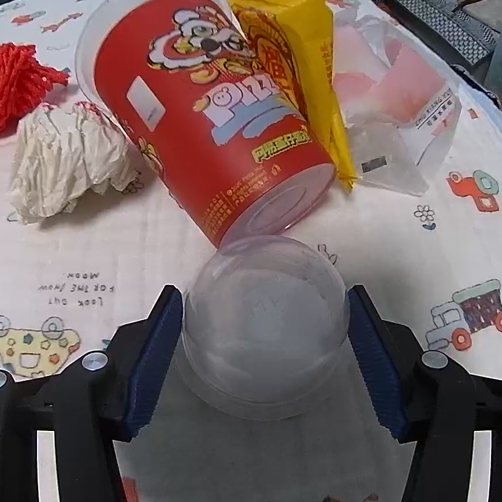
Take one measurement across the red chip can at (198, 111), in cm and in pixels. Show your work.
True size ≈ 5.9 cm
Opposite edges: (145, 157), (258, 61)
Size in the image = √((258 - 145)² + (157 - 61)²) = 148 px
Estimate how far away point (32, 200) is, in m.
0.125
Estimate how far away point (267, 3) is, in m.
0.129
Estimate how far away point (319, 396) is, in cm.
11.8
